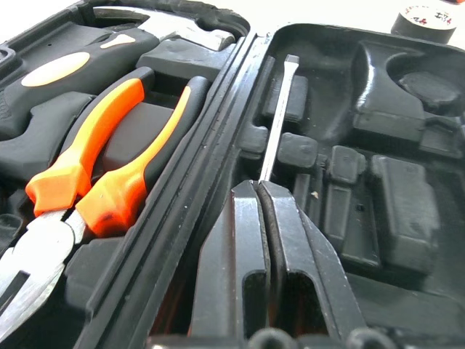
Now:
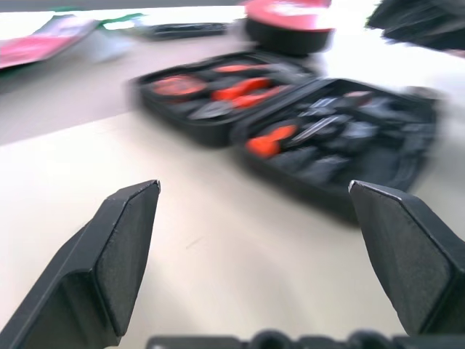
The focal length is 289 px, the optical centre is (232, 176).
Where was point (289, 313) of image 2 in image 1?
out of view
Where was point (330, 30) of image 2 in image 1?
out of view
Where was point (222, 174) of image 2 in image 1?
out of view
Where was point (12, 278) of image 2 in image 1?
out of view
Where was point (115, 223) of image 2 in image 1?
on the gripper
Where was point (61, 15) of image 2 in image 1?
out of view
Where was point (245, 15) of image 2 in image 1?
out of view
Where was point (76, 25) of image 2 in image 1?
out of view
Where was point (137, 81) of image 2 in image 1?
out of view
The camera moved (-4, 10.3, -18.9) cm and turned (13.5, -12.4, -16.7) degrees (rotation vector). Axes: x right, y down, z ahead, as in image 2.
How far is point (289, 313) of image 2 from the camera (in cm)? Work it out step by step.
Match in image 1: out of view, so can't triangulate
Depth by eye: about 14.7 cm
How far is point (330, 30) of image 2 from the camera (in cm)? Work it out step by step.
Match in image 1: out of view, so can't triangulate
Depth by eye: about 52.1 cm
